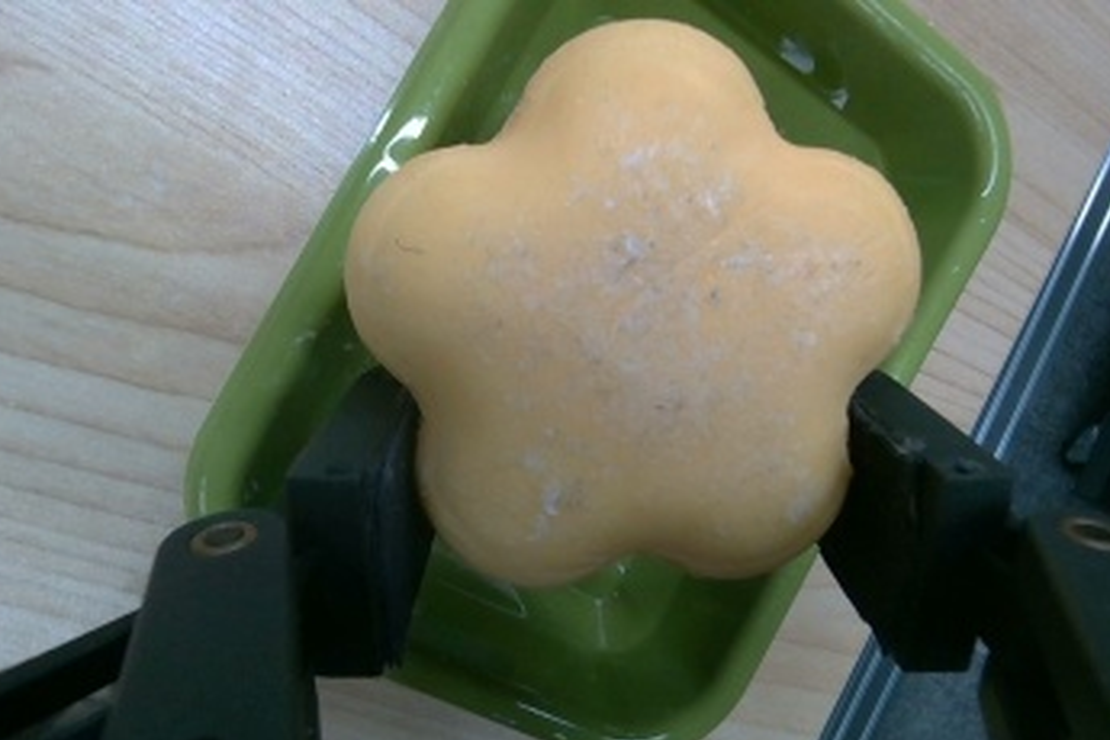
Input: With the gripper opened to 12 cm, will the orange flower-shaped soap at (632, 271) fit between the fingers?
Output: yes
